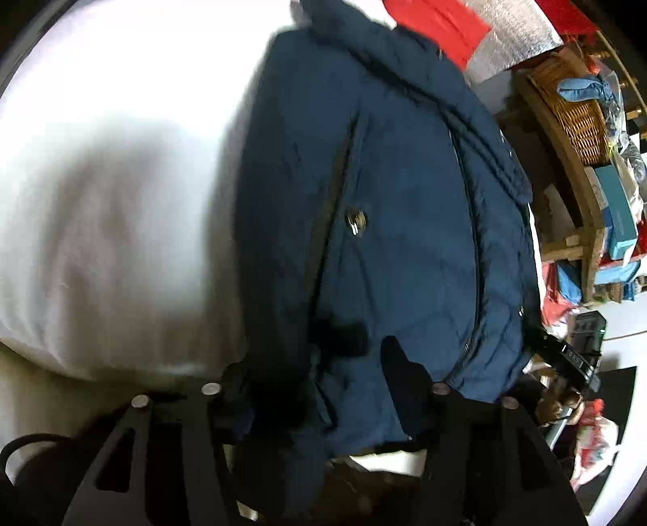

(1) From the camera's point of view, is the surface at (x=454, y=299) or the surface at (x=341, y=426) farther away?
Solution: Between the surface at (x=341, y=426) and the surface at (x=454, y=299), the one lying at greater depth is the surface at (x=454, y=299).
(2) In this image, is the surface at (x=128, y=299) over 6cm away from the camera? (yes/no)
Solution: Yes.
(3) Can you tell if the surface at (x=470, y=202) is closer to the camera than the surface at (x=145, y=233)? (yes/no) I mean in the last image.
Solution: No.
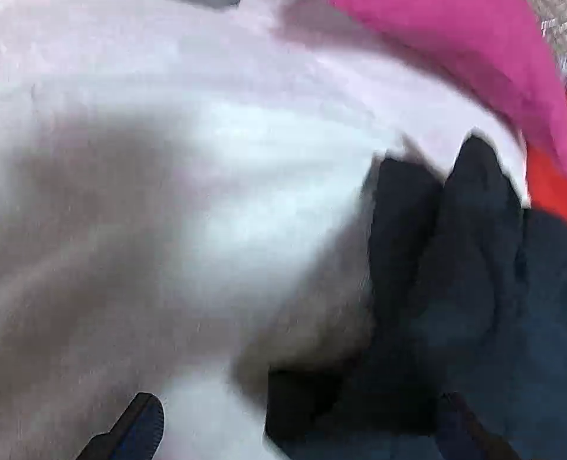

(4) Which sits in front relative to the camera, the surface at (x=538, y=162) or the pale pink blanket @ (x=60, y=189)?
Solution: Of the two, the surface at (x=538, y=162) and the pale pink blanket @ (x=60, y=189), the one nearest the camera is the pale pink blanket @ (x=60, y=189).
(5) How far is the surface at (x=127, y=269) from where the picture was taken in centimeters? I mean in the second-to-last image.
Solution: The estimated depth of the surface at (x=127, y=269) from the camera is 9.3cm.
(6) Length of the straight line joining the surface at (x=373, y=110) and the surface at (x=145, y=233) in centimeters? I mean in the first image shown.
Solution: distance from the surface at (x=373, y=110) to the surface at (x=145, y=233) is roughly 19.7cm
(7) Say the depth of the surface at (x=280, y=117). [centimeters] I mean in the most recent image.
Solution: The camera sees the surface at (x=280, y=117) at a depth of 24.0cm.
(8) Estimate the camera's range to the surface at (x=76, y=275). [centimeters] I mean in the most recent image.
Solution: The depth of the surface at (x=76, y=275) is 12.8cm.
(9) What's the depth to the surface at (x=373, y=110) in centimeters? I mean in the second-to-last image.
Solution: The distance from the camera to the surface at (x=373, y=110) comes out to 18.6cm.
